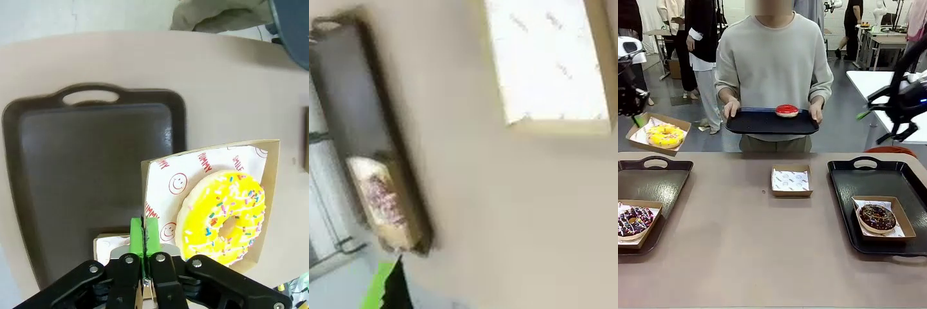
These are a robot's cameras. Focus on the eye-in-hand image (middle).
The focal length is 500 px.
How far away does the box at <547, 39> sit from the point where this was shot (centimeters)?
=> 40.9 cm
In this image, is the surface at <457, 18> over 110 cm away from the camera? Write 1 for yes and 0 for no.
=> 0
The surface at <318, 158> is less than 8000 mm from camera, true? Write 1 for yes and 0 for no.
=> 1
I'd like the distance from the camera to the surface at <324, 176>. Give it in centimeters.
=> 423.1 cm
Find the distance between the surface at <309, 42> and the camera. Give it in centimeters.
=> 90.0 cm
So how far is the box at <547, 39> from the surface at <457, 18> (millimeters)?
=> 130 mm
